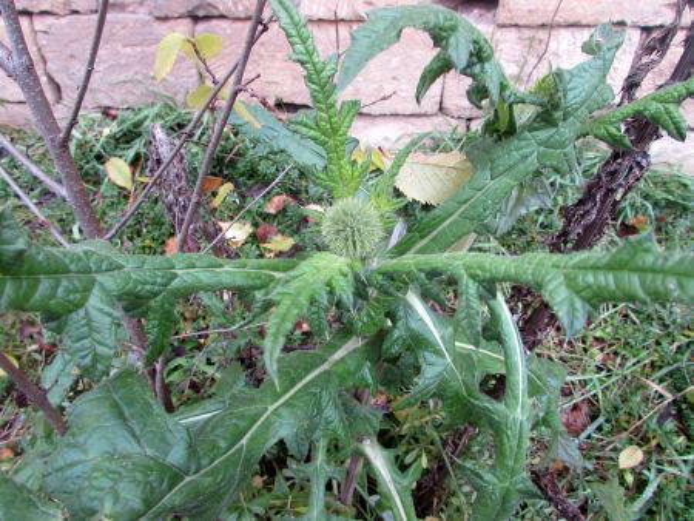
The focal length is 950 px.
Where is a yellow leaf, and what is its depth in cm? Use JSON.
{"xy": [434, 176], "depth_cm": 79.8}
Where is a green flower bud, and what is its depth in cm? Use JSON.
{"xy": [352, 228], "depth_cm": 65.8}
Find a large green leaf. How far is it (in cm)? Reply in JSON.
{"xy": [522, 151], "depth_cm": 68.8}
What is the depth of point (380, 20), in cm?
58.7
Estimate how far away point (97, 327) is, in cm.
57.6
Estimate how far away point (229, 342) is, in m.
0.94
